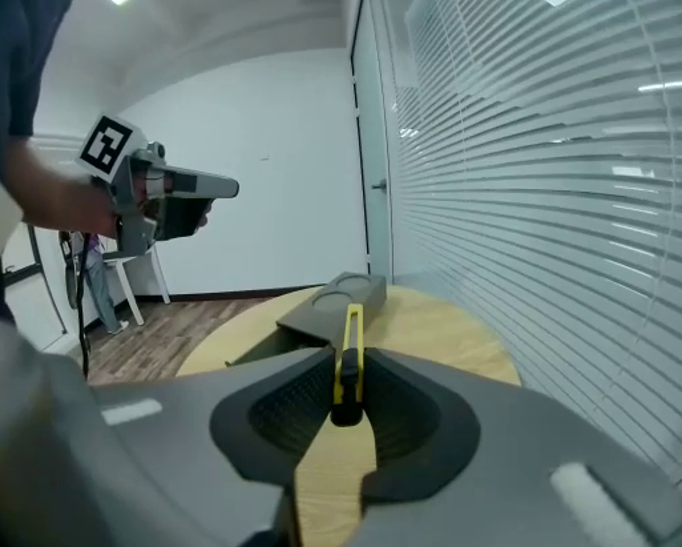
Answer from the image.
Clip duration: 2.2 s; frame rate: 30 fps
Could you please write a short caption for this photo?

A gripper holds a small yellow and black item over a round table while a person holds another device nearby.

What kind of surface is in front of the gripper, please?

A round, light wooden table

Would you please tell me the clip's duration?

2.2 s

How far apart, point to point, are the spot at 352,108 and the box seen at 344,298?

Around 1.83 metres.

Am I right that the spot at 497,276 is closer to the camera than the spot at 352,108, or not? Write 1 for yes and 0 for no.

1

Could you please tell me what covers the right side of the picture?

It is a set of white horizontal window blinds.

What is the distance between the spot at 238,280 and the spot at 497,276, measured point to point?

About 2.16 metres apart.

